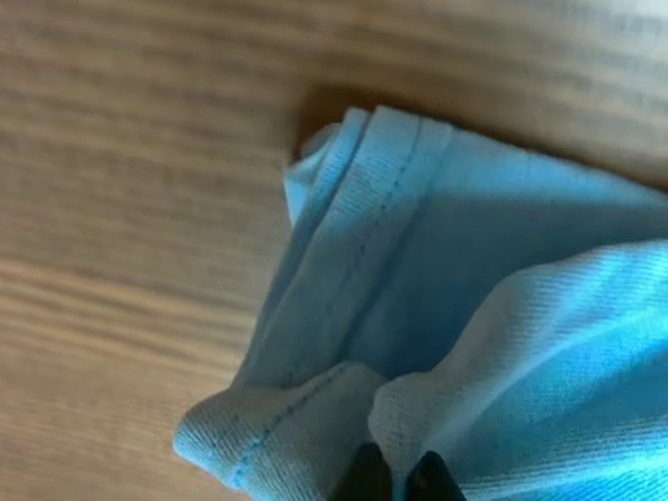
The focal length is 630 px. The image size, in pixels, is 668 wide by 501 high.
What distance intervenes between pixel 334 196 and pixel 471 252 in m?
0.034

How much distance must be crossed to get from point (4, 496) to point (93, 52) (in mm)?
184

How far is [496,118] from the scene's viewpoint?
0.136 meters

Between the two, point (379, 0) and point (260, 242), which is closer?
point (379, 0)

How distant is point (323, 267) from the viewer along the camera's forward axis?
0.144 m

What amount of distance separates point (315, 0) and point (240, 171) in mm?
45

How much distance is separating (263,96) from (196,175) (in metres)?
0.028

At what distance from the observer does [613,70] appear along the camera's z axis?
0.125 meters

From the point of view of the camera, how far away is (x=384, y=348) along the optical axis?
0.144 metres

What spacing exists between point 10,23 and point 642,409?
167mm

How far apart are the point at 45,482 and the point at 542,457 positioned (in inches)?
7.47

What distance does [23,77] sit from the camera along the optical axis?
155 mm

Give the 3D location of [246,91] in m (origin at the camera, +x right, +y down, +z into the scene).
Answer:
(-0.019, -0.036, 0.145)

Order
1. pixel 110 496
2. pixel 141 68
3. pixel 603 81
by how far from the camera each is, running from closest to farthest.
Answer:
1. pixel 603 81
2. pixel 141 68
3. pixel 110 496

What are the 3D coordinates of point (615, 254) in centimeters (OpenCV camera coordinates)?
(6.0, 0.1, 12.8)

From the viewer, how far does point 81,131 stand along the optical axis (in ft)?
0.524

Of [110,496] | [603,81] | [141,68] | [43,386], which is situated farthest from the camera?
[110,496]

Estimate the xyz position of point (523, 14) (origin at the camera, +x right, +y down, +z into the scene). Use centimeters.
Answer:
(3.9, -4.8, 12.4)

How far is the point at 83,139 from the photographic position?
0.526ft

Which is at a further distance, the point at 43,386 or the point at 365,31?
the point at 43,386

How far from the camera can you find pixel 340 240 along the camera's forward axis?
0.143m

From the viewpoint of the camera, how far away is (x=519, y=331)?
125 millimetres

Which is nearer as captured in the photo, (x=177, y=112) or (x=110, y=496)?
(x=177, y=112)
